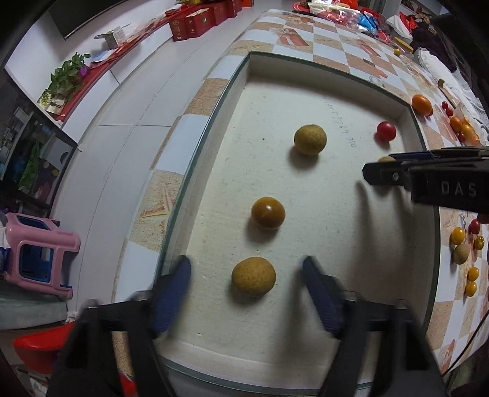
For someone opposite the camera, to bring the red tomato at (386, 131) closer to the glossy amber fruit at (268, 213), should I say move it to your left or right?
right
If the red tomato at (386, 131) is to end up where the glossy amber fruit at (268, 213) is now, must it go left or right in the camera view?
left
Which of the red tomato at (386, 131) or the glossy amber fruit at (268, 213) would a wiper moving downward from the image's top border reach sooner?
the red tomato
